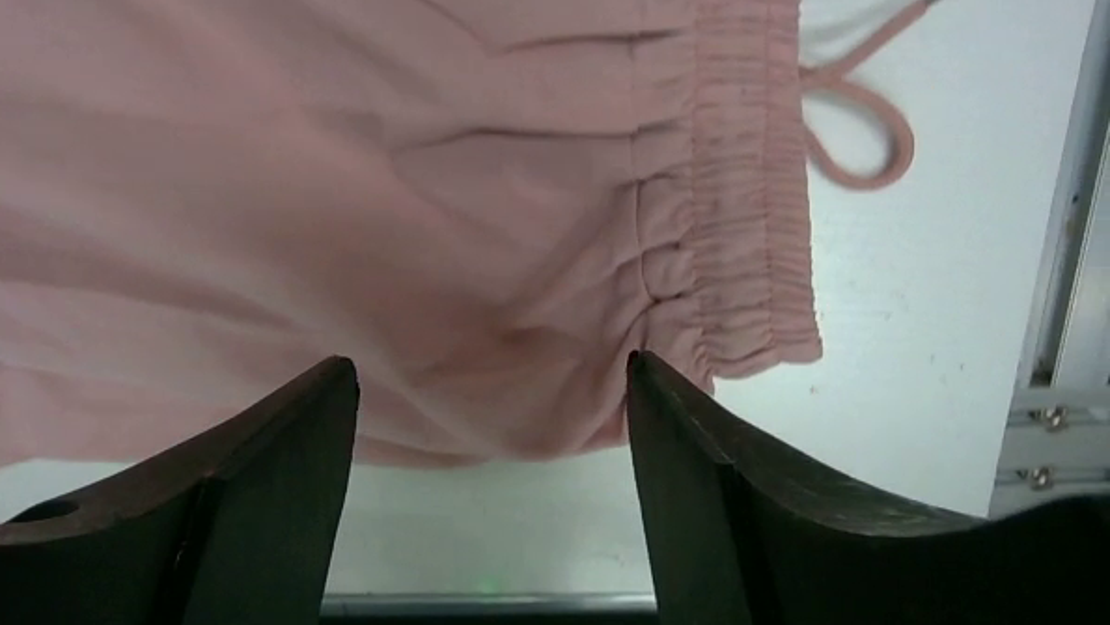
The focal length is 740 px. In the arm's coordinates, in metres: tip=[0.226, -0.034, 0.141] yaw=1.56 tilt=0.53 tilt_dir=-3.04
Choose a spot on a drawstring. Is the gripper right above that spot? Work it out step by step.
Drawstring: pixel (859, 129)
Going straight down, the gripper lands at: (518, 250)
Offset right in the image ≈ 0.112 m
Offset up in the image ≈ 0.029 m
Image right, in the arm's axes = (cos(yaw), sin(yaw)) = (cos(1.56), sin(1.56)) = (0.011, 1.000)
Image up, in the arm's axes = (-sin(yaw), cos(yaw)) = (-1.000, 0.011)
Move = offset right * image right + offset up * image up = 0.112 * (0.011, 1.000) + 0.029 * (-1.000, 0.011) = (-0.028, 0.112) m
New position = tip + move = (0.226, -0.034) + (-0.028, 0.112) = (0.198, 0.078) m
Distance to move = sqrt((-0.028)^2 + 0.112^2) = 0.115 m
Lined up (within 0.02 m)? 0.115 >= 0.02, so no
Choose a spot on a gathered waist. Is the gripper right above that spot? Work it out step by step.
Gathered waist: pixel (737, 157)
Going straight down, the gripper lands at: (518, 250)
Offset right in the image ≈ 0.060 m
Offset up in the image ≈ 0.031 m
Image right, in the arm's axes = (cos(yaw), sin(yaw)) = (cos(1.56), sin(1.56)) = (0.011, 1.000)
Image up, in the arm's axes = (-sin(yaw), cos(yaw)) = (-1.000, 0.011)
Move = offset right * image right + offset up * image up = 0.060 * (0.011, 1.000) + 0.031 * (-1.000, 0.011) = (-0.030, 0.060) m
New position = tip + move = (0.226, -0.034) + (-0.030, 0.060) = (0.196, 0.026) m
Distance to move = sqrt((-0.030)^2 + 0.060^2) = 0.067 m
Lined up (within 0.02 m)? 0.067 >= 0.02, so no
